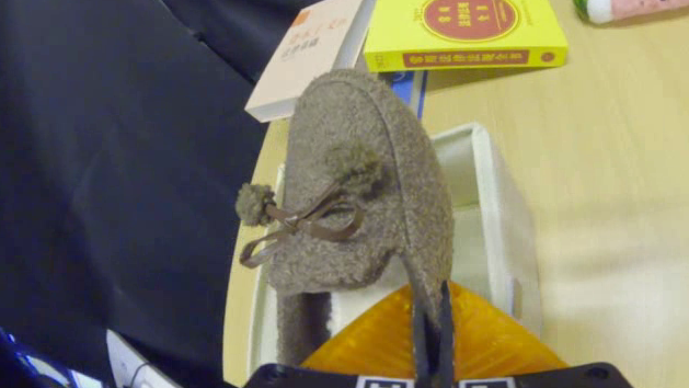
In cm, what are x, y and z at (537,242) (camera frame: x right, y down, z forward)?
(18.1, 6.2, 30.5)

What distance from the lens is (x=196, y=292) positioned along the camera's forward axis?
922mm

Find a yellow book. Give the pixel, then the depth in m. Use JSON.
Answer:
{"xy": [466, 27], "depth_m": 0.387}

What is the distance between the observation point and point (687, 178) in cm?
22.4

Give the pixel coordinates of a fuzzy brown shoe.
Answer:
(358, 190)

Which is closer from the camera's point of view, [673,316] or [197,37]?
[673,316]

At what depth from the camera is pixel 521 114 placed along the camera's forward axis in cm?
37.3

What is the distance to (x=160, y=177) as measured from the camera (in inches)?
33.75

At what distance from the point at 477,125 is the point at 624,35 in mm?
352

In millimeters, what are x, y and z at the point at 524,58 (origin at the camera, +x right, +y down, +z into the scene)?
(219, -191, 367)

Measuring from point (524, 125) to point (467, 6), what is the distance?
222mm

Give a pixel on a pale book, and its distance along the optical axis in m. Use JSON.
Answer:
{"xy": [312, 52], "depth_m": 0.494}

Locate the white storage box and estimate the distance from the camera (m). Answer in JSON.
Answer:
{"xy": [501, 210], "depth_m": 0.197}

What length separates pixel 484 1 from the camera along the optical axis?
40.2 cm

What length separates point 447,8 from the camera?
415 mm

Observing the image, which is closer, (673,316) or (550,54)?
(673,316)

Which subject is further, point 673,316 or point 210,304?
point 210,304

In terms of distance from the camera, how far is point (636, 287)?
0.737 feet

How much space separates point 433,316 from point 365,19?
20.91 inches

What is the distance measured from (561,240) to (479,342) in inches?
9.85

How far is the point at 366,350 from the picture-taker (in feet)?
0.338
